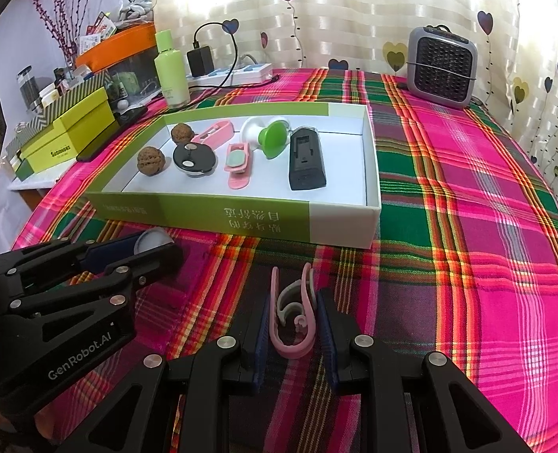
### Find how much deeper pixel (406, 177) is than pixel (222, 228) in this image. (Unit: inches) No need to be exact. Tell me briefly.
1 inch farther.

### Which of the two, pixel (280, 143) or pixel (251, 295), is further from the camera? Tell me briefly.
Pixel (280, 143) is the more distant one.

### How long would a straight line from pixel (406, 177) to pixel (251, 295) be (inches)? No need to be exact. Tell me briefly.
About 6 inches apart.

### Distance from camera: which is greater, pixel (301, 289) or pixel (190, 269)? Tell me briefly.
The more distant is pixel (190, 269).

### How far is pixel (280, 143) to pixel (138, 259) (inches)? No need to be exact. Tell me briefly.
Around 6 inches.

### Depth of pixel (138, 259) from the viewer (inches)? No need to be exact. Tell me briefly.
Pixel (138, 259) sits about 5 inches away.

